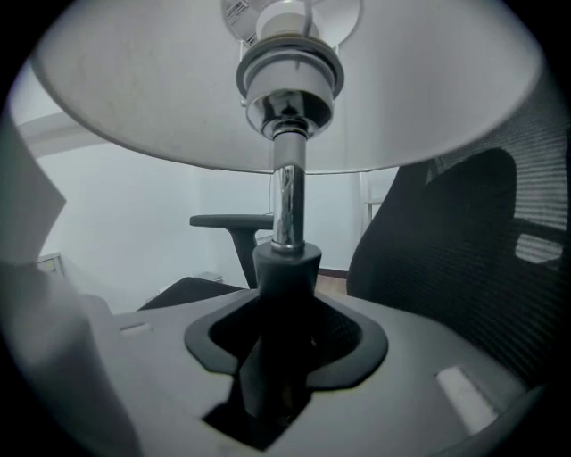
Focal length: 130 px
### What's the distance to the spot at (216, 234) from the camera position? A rough figure will do.
88 cm

### please estimate depth for the spot at (197, 283)
A rough figure will do.
31 cm

### is the spot at (299, 209) closer than 19 cm to the camera
Yes

